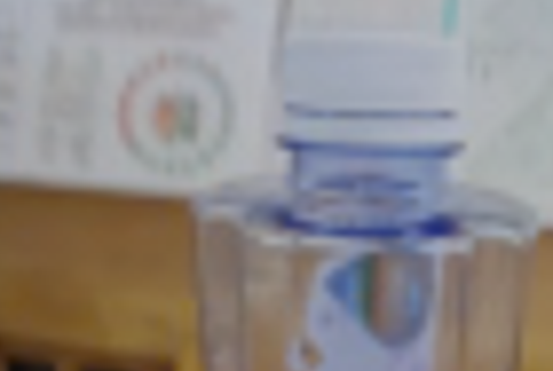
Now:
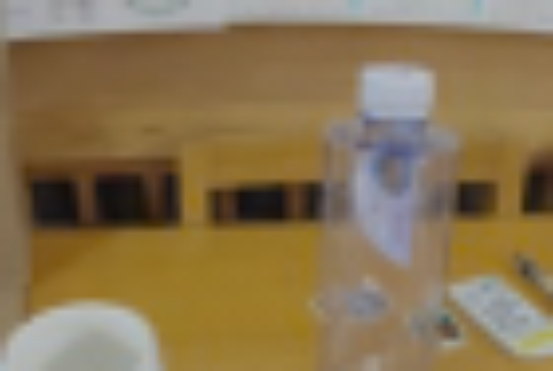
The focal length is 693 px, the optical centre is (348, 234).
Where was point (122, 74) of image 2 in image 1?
[123, 244]
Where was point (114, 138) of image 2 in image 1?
[108, 323]
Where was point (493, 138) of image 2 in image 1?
out of view
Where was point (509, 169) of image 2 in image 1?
out of view
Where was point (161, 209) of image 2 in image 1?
out of view
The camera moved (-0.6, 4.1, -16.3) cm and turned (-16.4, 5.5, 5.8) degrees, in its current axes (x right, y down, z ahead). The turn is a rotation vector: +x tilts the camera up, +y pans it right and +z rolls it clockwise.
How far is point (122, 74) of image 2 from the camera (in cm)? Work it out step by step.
In image 1: (123, 244)
Lens distortion: too large to triangulate
Depth ≈ 64.8 cm
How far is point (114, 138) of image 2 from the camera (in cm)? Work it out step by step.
In image 1: (108, 323)
Lens distortion: too large to triangulate
Depth ≈ 67.7 cm
